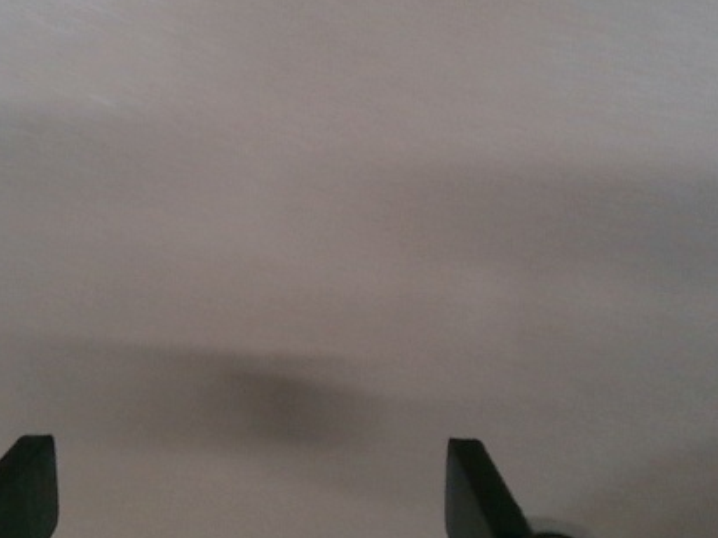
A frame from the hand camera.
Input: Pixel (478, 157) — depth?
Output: From the lens, pixel (478, 157) is about 20.0 cm away.
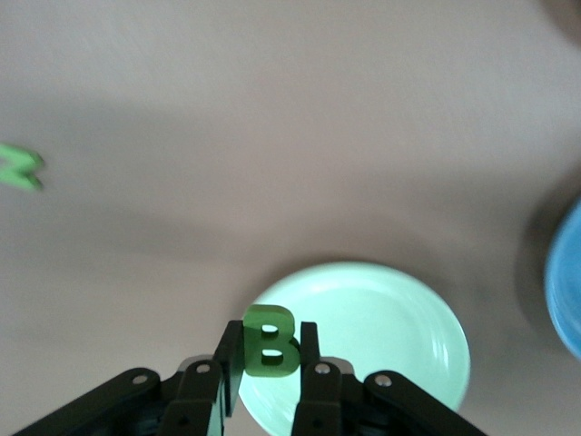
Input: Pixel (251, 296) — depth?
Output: From the lens, pixel (251, 296) is about 31.2 cm away.
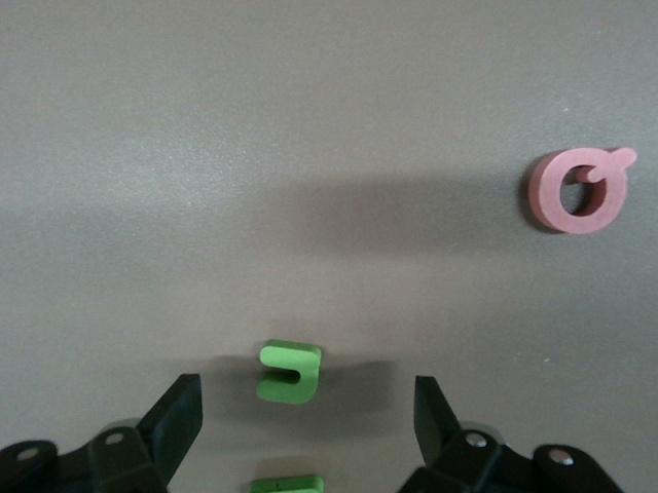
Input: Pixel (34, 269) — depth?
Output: From the lens, pixel (34, 269) is about 16.2 cm away.
